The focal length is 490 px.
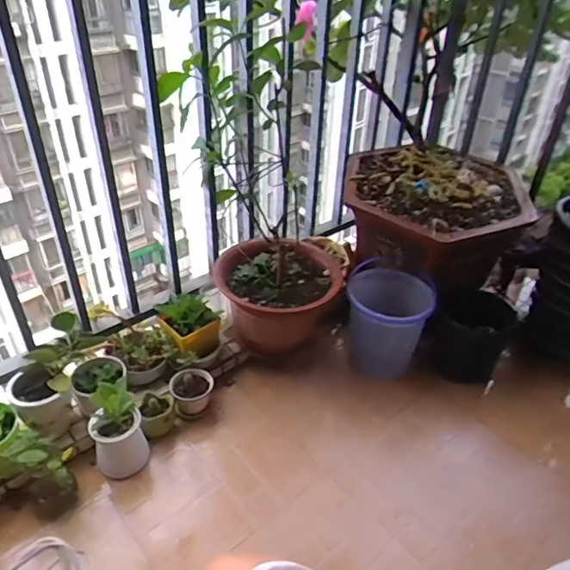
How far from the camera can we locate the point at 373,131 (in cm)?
139.7

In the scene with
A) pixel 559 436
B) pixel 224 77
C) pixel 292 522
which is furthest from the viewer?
pixel 559 436

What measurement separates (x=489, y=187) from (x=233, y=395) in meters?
0.840

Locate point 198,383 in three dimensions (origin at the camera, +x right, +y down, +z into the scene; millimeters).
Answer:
(-201, 229, 1133)

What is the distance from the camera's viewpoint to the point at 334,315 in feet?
4.968

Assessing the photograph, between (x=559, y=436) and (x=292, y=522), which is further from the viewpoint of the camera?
(x=559, y=436)

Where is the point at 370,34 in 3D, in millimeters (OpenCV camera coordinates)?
(207, -607, 1182)

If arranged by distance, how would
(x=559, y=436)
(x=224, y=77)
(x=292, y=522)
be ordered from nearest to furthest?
(x=292, y=522) → (x=224, y=77) → (x=559, y=436)

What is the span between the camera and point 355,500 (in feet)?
3.310

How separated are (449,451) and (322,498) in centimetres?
29.2

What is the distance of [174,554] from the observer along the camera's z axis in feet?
3.027

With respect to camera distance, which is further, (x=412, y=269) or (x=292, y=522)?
(x=412, y=269)

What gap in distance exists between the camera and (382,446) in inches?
44.25

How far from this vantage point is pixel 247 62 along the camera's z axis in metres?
1.048

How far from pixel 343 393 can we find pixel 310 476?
0.245 metres

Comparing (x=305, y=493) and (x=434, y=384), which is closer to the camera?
(x=305, y=493)

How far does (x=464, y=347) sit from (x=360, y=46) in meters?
0.835

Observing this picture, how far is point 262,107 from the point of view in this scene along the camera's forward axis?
1.068 meters

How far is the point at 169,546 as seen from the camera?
936 millimetres

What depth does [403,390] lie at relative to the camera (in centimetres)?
127.0

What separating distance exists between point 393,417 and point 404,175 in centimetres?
61.9

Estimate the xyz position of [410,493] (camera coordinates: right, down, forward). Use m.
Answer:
(0.262, 0.436, 1.021)

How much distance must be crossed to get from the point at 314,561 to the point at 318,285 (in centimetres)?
58.9
